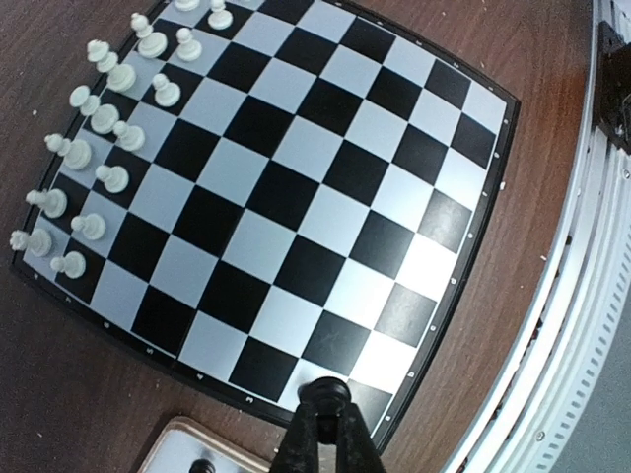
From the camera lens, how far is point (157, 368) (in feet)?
0.56

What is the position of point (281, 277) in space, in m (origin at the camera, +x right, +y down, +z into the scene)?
(-0.024, 0.017, 0.181)

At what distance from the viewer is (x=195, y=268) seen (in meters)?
0.17

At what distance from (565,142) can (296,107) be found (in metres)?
0.24

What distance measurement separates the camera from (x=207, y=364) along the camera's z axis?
0.17 m

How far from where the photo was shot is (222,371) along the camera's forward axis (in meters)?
0.17

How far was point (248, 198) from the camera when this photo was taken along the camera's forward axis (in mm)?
181

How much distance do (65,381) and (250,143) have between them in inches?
8.25

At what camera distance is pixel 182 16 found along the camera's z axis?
179 mm

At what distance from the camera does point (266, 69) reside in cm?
18.6

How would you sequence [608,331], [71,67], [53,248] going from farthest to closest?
[608,331], [71,67], [53,248]

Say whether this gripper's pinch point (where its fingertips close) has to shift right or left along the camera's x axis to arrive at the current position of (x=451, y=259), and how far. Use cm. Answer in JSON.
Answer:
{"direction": "right", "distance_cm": 7.7}

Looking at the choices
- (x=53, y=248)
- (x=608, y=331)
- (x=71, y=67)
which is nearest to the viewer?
(x=53, y=248)

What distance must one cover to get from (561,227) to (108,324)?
1.116 feet

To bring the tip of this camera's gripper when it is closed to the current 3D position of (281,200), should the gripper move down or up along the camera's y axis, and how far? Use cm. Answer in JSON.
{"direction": "up", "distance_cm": 7.8}

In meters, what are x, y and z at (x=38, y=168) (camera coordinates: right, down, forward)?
(-0.208, -0.056, 0.176)

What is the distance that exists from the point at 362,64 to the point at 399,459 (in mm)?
275

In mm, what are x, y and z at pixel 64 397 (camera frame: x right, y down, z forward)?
(-186, 109, 171)

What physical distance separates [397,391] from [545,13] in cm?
40.8

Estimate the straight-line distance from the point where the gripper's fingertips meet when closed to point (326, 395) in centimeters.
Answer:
1.0

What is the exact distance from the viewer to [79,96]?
0.436ft

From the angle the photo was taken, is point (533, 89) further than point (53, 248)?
Yes

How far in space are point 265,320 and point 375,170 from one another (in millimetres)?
107

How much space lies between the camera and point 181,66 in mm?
178

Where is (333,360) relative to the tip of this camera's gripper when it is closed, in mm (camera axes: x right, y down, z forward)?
(4, 13, 90)

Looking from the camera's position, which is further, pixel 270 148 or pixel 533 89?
pixel 533 89

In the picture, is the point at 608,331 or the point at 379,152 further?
the point at 608,331
